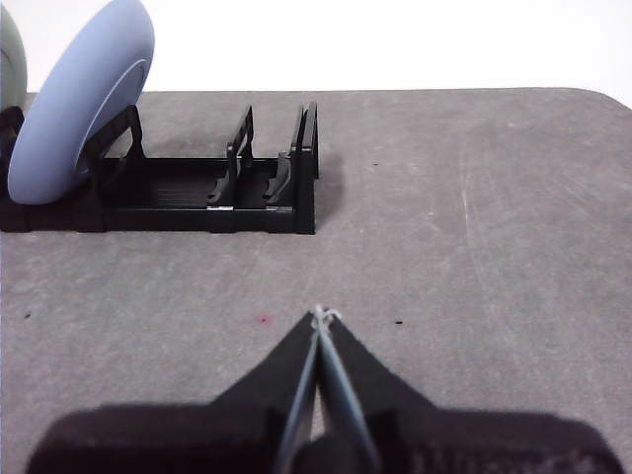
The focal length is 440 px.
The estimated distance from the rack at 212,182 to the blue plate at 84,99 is 15cm.
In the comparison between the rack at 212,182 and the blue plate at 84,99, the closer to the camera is the blue plate.
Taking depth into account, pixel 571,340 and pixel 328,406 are 23cm apart.
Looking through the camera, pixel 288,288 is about 32cm away.
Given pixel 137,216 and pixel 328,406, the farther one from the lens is pixel 137,216.
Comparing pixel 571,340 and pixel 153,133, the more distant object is pixel 153,133.
